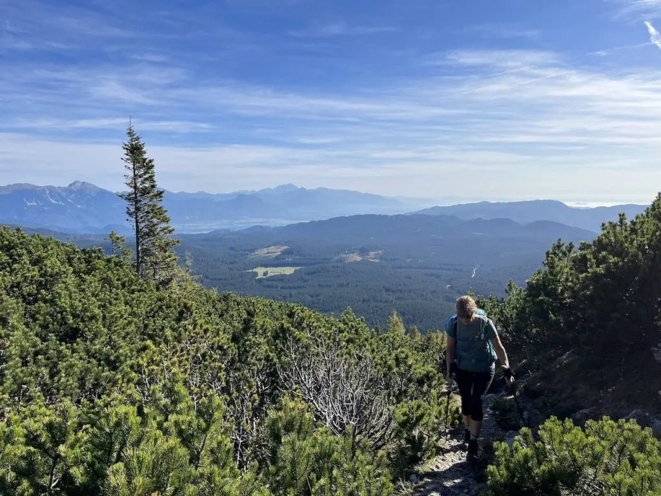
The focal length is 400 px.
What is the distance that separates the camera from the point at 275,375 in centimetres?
745

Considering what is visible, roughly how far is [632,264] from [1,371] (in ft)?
34.2

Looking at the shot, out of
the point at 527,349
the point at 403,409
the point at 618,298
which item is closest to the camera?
the point at 403,409

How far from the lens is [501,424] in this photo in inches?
284

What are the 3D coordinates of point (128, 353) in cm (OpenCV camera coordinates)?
(-355, 186, 702)

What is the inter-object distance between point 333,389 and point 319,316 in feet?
9.90

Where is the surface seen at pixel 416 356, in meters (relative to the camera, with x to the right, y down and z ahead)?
(1.80, 2.27, 8.37)

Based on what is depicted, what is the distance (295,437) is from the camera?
12.5 feet

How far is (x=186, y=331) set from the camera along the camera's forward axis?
7.84m

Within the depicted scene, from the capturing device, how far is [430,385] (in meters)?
7.32

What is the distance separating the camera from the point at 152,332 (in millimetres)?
8453

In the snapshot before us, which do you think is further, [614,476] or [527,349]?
[527,349]

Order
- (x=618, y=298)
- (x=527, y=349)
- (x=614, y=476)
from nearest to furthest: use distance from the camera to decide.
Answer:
(x=614, y=476)
(x=618, y=298)
(x=527, y=349)

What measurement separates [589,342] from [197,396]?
6992 millimetres

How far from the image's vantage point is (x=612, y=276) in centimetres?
731

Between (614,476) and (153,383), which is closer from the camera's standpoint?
(614,476)

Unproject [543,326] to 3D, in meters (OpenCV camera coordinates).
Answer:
(4.86, 1.79, 9.09)

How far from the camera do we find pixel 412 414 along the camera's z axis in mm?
5809

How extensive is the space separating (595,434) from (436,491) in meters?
2.25

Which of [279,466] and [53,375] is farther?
[53,375]

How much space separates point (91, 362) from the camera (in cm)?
645

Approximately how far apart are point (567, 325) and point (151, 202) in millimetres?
25460

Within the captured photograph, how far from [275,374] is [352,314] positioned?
348 cm
